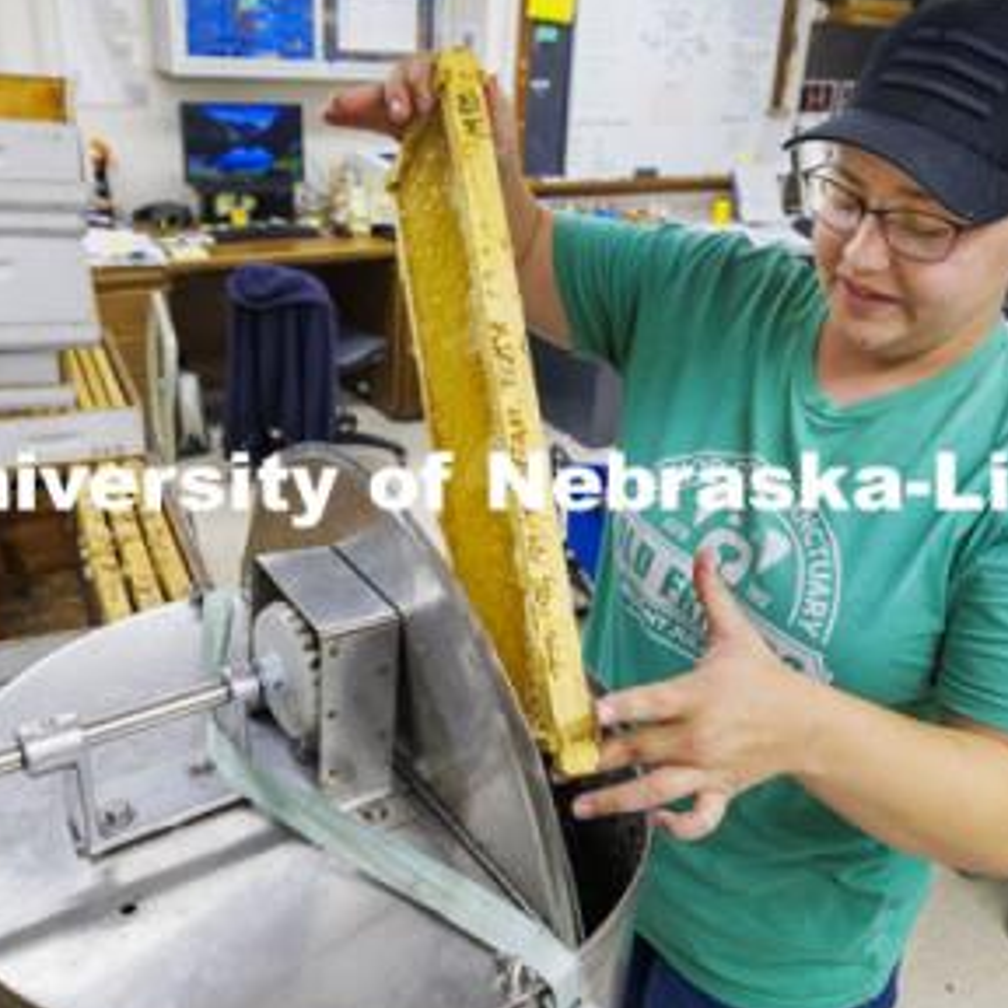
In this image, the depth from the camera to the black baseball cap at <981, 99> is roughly 92 centimeters.
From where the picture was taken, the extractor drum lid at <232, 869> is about 84 centimeters away.
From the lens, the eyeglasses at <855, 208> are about 98 centimeters away.
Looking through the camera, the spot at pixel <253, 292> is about 289 centimeters away.
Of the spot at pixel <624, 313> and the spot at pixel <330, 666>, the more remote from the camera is the spot at pixel <624, 313>.
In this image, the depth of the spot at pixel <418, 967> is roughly 78 centimeters.
